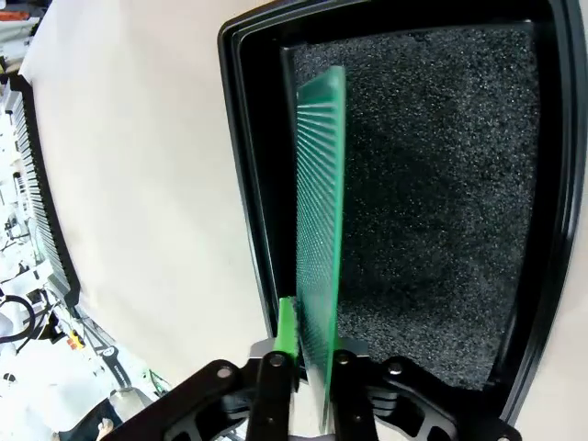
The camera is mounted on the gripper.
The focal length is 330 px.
From the viewpoint, the black tray at (243, 184) is farther than the green PCB at (321, 231) by approximately 4.1cm.
The offset in depth of point (162, 363) relative to point (204, 297) is 15.1cm.
Point (392, 382) lies at roughly 9.7cm from the camera.
Measured from the camera, point (502, 283) is 11.2cm away.
Along the camera's viewing axis, point (192, 343) is 33.3cm out.
